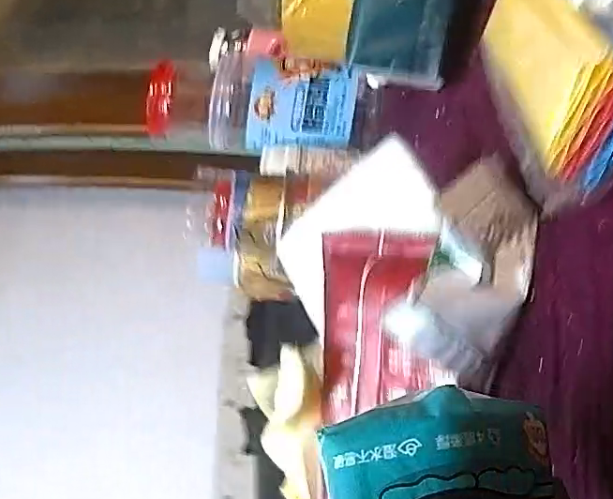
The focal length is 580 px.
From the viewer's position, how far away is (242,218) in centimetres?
43.4

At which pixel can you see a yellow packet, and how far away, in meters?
(551, 54), 0.122 meters

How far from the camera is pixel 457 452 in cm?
7.9

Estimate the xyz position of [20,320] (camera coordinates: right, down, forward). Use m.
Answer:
(-0.998, 0.191, 1.811)

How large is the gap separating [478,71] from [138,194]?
2.008 metres

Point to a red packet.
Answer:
[368,317]

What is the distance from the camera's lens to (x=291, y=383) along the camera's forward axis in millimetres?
210

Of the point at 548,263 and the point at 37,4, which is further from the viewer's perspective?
the point at 37,4

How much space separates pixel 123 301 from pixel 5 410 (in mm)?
540

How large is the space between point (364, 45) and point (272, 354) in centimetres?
141.5

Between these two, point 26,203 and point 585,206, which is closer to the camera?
point 585,206

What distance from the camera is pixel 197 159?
190.1cm

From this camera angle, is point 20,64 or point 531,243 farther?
point 20,64

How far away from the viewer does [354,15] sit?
0.272 meters

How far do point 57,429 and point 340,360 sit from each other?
170.9cm

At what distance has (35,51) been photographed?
1576mm

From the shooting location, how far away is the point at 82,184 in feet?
6.145

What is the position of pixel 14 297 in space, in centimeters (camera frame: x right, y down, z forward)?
(-104.1, 11.8, 185.5)

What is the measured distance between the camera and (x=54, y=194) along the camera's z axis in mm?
2100
